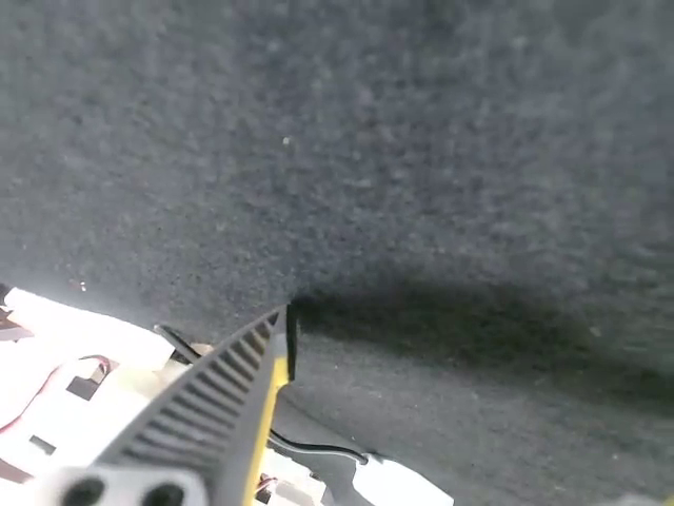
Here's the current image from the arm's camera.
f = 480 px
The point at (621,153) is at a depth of 53 mm.
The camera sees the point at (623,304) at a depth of 73 mm.
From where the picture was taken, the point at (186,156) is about 90 mm away.
